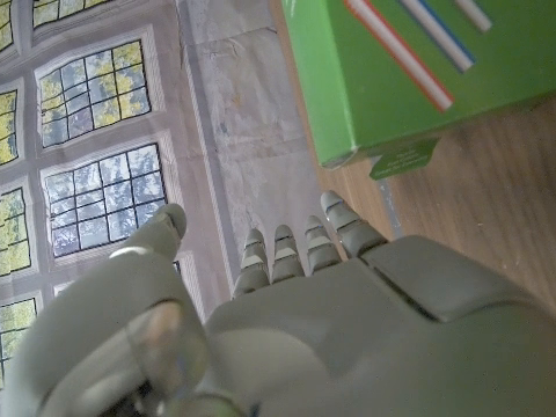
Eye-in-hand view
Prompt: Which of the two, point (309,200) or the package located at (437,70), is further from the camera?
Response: point (309,200)

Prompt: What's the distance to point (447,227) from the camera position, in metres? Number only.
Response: 0.181

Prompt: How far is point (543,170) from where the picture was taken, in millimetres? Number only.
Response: 117

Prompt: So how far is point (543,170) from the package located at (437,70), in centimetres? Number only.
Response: 6.6

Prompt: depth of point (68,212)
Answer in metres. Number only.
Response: 0.492

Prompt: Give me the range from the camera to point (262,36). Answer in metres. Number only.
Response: 0.549

